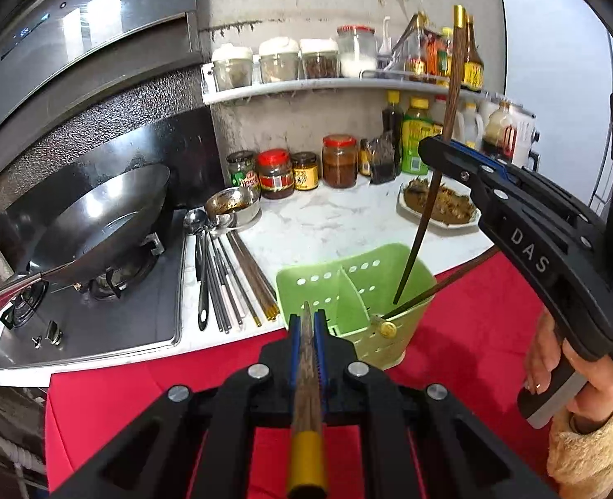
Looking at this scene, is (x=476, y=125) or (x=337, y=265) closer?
(x=337, y=265)

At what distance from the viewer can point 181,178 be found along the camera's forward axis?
0.58m

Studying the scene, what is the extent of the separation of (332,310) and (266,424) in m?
0.23

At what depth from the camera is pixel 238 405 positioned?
58 mm

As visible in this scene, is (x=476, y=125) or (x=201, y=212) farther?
(x=476, y=125)

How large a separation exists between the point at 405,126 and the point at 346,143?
8.48 inches

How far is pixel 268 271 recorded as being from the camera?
435 millimetres

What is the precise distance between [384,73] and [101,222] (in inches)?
29.31

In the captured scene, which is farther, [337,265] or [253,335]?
[253,335]

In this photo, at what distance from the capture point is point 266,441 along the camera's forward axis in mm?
220

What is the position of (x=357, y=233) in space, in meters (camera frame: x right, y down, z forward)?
(0.103, -0.032, 0.505)

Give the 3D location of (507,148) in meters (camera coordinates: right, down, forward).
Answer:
(0.603, -0.311, 0.543)

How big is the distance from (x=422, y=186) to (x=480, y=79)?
425 millimetres

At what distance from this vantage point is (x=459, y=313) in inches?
12.98

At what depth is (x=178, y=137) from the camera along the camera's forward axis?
513mm

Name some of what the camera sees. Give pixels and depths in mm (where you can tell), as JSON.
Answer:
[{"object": "brown wooden chopstick", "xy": [307, 379]}, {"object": "green utensil holder", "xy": [354, 296], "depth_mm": 242}, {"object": "red cloth", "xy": [140, 379], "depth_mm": 271}, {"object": "wok", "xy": [99, 226], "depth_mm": 458}, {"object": "gas stove", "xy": [90, 313], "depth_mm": 353}]

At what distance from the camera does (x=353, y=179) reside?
64.7 cm

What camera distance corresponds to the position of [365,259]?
266 millimetres
